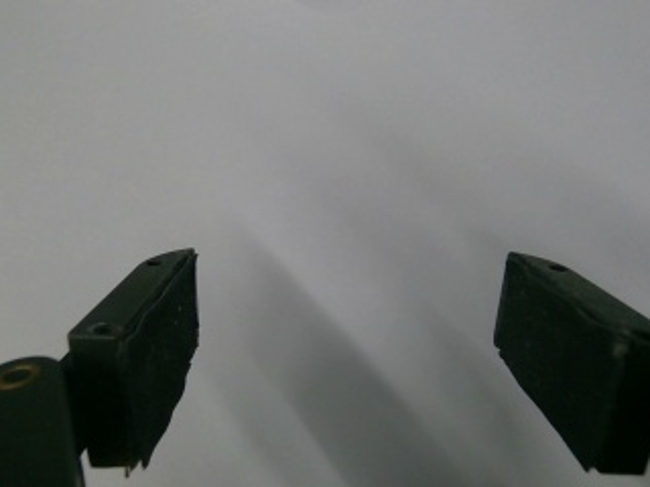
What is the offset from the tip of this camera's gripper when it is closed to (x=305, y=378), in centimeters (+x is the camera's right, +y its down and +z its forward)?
(-0.9, 2.9, 1.1)

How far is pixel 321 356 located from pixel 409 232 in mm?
46

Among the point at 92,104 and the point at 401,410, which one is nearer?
the point at 401,410

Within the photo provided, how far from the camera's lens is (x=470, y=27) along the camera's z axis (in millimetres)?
163

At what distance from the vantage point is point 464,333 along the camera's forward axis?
0.122 meters

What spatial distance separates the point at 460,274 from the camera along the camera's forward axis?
12.9cm

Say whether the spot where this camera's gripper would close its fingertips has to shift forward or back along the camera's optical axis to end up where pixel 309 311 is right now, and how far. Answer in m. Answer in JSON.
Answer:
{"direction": "forward", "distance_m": 0.018}

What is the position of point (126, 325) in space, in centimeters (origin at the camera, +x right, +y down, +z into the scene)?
(-2.9, 1.2, 6.2)

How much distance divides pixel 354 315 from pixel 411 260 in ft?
0.077

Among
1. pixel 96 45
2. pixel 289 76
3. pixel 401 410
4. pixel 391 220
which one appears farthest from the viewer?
pixel 96 45

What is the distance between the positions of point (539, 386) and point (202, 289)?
0.097 metres

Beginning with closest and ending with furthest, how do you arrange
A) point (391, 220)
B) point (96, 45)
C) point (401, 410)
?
1. point (401, 410)
2. point (391, 220)
3. point (96, 45)

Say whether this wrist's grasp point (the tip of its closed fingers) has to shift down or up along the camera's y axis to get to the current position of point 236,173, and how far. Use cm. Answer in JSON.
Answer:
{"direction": "up", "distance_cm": 3.3}

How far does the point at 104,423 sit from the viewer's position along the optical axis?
62 mm

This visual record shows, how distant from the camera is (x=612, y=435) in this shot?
0.226ft

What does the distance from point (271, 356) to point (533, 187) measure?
0.306ft

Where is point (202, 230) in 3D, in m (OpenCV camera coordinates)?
(-0.042, -0.004, 0.147)

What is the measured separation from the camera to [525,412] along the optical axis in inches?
4.44

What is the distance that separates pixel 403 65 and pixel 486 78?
0.029m

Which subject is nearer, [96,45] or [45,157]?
[45,157]

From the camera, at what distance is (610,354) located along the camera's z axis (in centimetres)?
6.8

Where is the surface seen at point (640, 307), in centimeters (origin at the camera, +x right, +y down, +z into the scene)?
(8.2, 1.7, 11.8)

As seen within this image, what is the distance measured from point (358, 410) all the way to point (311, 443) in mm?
15

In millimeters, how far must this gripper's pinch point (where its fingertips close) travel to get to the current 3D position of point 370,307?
21

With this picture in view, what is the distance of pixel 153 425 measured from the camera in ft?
0.224

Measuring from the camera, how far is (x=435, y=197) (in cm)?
13.9

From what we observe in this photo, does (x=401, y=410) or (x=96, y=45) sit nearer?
(x=401, y=410)
